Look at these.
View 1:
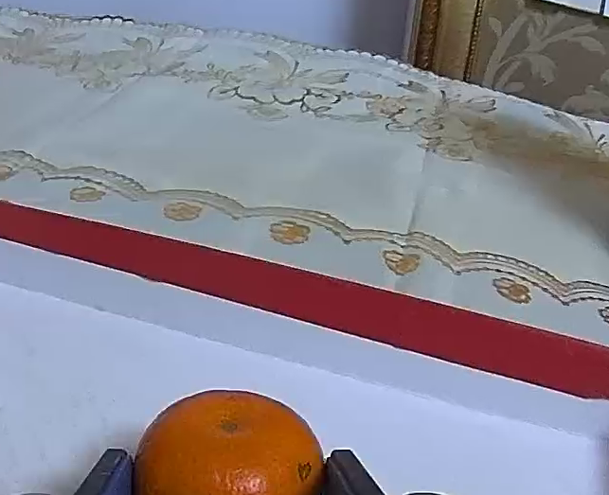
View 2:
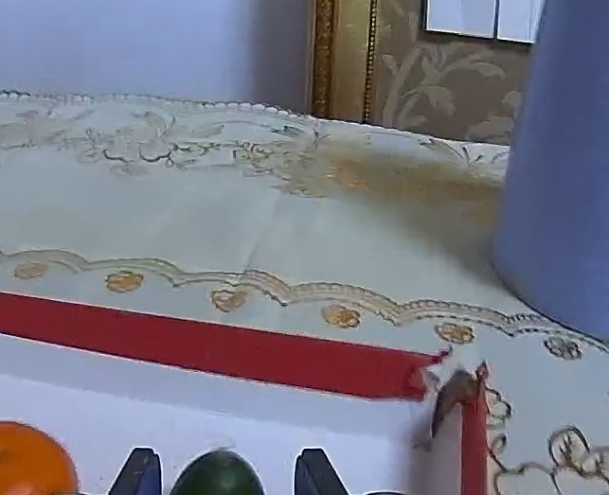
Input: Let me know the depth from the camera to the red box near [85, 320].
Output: 9.7 inches
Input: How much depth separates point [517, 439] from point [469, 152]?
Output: 11.8 inches
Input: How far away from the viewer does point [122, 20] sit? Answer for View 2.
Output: 35.2 inches
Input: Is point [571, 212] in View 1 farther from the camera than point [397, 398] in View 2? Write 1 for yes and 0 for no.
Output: 1
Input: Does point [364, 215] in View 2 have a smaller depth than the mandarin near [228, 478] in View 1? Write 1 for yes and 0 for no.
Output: 0
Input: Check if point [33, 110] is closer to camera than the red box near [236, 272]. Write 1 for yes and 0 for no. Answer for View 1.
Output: 0
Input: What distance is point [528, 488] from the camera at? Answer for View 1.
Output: 8.1 inches
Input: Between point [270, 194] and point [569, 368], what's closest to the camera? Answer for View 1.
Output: point [569, 368]
